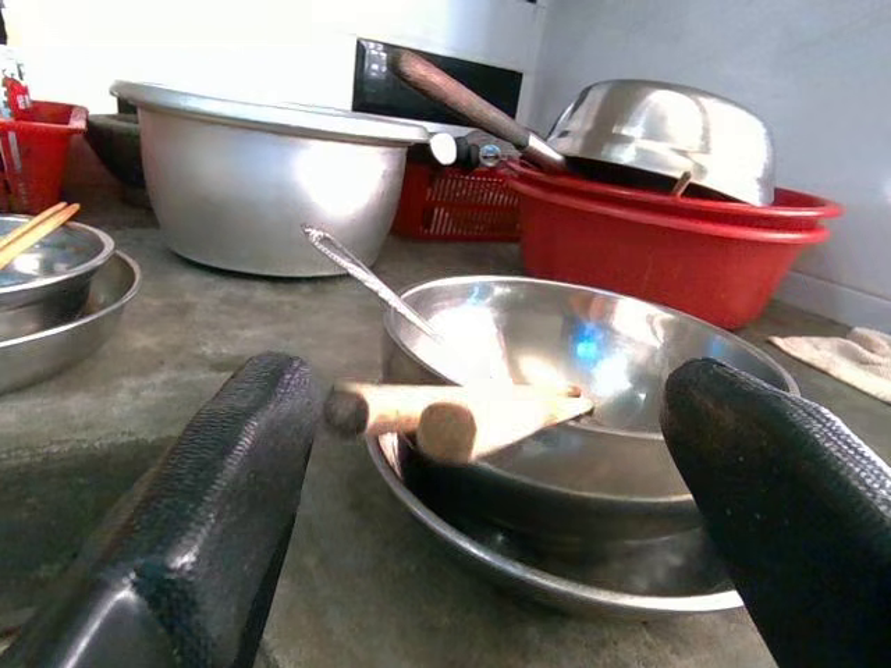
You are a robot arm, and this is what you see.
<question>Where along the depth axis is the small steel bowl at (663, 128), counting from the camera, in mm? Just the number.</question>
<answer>425</answer>
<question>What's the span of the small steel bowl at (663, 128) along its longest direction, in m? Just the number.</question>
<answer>0.168</answer>
